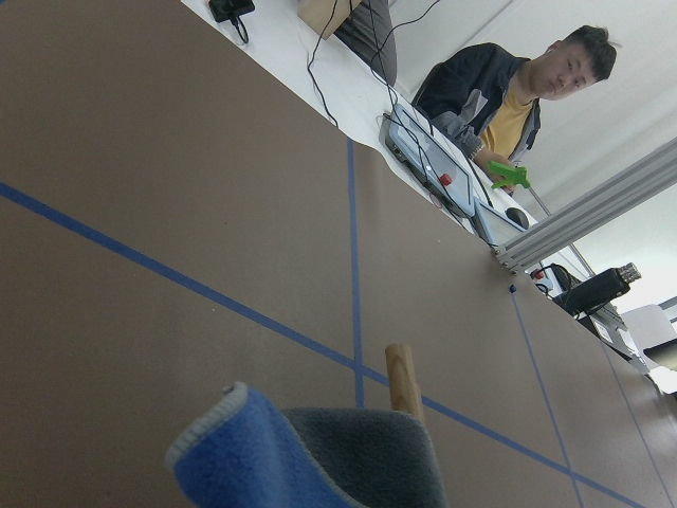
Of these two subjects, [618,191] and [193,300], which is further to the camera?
[618,191]

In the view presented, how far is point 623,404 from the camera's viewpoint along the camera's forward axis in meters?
1.003

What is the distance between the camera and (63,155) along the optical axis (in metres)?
0.362

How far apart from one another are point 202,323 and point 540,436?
509mm

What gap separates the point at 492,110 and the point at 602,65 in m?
0.392

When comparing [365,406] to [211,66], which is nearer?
[365,406]

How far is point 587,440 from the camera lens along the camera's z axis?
30.32 inches

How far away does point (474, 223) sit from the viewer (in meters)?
1.269

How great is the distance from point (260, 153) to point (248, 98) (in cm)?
9.3

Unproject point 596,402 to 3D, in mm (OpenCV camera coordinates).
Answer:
(467, 265, 892)

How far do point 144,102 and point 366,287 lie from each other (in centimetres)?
29.4

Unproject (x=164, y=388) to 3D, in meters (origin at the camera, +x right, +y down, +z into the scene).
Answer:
(-0.113, 0.086, 0.320)

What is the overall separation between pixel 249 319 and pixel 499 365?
428 millimetres

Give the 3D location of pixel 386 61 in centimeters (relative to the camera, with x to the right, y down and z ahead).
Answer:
(14.0, -57.5, 145.3)

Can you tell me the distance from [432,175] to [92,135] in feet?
2.881

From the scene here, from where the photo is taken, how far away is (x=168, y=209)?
16.00 inches

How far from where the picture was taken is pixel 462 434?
1.749 ft

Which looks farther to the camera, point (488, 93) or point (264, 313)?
point (488, 93)

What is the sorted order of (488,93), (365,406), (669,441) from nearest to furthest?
1. (365,406)
2. (669,441)
3. (488,93)

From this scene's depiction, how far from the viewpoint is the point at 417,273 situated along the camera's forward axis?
66.4 cm

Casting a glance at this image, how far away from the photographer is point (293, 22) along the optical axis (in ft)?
3.741

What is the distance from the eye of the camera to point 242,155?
0.523 meters

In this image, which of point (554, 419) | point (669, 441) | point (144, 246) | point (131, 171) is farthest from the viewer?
point (669, 441)
